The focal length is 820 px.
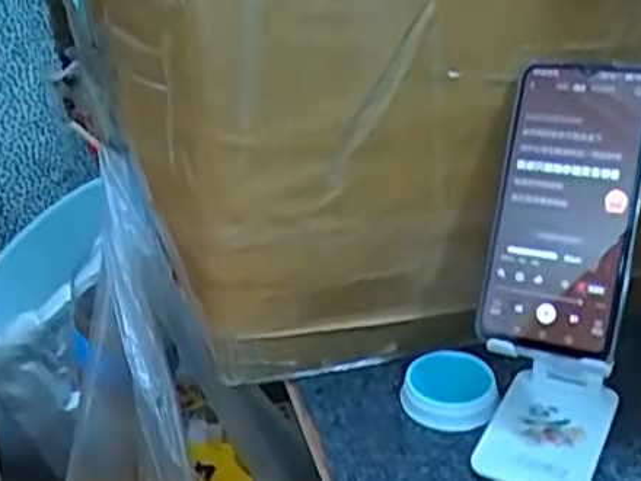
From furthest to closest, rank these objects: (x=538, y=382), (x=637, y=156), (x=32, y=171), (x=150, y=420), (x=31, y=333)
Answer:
(x=32, y=171) > (x=31, y=333) > (x=150, y=420) > (x=538, y=382) > (x=637, y=156)

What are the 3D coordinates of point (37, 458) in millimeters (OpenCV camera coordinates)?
(-415, 319, 1197)

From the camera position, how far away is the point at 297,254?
20.16 inches

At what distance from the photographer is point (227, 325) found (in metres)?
0.54

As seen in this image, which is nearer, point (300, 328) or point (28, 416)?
point (300, 328)

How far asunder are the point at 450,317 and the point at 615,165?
16.3 centimetres

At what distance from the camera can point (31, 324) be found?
3.543ft

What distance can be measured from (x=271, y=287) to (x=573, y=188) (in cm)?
19.3

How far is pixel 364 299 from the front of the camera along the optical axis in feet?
1.75

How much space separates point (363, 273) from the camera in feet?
1.73

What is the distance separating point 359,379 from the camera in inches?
21.90

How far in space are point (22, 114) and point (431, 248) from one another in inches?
35.73

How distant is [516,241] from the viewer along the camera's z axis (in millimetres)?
458

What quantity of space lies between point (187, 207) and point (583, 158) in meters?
0.25

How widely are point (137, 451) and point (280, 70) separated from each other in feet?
1.57

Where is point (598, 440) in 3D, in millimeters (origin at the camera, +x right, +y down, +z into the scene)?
(162, 117, 484)

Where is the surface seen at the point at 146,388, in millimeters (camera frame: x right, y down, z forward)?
(-137, 117, 646)

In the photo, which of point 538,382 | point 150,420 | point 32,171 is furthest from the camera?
point 32,171

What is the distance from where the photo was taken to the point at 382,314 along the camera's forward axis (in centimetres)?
54.4

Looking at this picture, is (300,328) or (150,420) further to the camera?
(150,420)

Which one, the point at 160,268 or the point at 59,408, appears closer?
the point at 160,268

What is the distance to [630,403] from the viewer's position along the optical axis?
0.53 metres

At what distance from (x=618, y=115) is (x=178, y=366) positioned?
514mm
